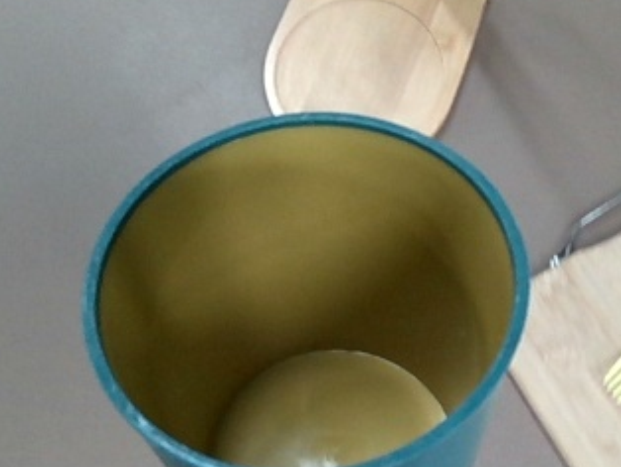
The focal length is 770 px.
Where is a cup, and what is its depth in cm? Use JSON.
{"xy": [305, 289], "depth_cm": 18.9}
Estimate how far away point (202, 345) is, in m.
0.182
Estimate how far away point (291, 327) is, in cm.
20.0
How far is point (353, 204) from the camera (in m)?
0.166
